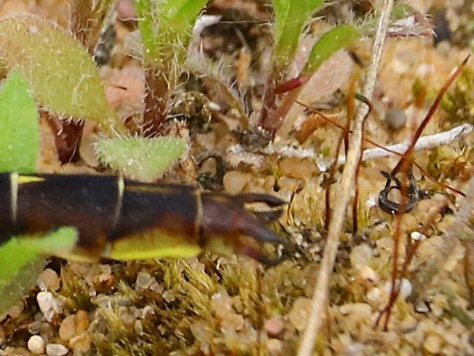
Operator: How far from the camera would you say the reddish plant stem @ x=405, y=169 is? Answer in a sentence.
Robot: In this image, the depth of the reddish plant stem @ x=405, y=169 is roughly 5.3 centimetres.
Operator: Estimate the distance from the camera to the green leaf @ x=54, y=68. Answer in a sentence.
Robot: The green leaf @ x=54, y=68 has a depth from the camera of 5.8 centimetres.
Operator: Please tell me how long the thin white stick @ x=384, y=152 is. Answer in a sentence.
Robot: The span of the thin white stick @ x=384, y=152 along its longest direction is 1.0 centimetres.
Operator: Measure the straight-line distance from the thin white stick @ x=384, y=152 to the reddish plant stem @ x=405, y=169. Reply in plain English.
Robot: Straight-line distance, the thin white stick @ x=384, y=152 to the reddish plant stem @ x=405, y=169: 0.7 centimetres.
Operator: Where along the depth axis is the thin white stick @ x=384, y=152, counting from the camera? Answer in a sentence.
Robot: The camera's distance to the thin white stick @ x=384, y=152 comes out to 6.0 centimetres.
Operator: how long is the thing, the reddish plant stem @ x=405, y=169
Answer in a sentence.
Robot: The physical length of the reddish plant stem @ x=405, y=169 comes to roughly 1.3 centimetres.
